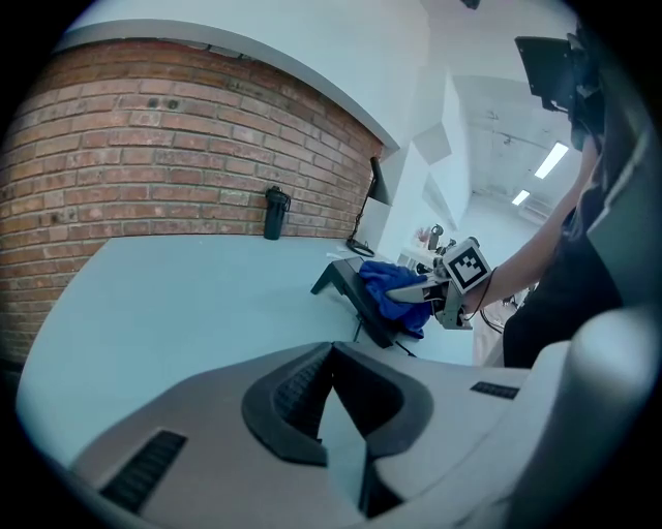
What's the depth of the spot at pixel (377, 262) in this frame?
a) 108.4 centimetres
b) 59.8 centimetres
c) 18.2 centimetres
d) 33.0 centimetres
d
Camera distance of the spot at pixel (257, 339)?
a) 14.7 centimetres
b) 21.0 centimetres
b
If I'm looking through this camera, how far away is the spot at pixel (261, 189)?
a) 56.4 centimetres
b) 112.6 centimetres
a
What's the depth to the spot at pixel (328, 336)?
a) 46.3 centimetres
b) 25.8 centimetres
b
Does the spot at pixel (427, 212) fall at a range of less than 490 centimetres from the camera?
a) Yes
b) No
a
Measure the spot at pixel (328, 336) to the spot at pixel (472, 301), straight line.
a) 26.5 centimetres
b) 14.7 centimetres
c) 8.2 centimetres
a
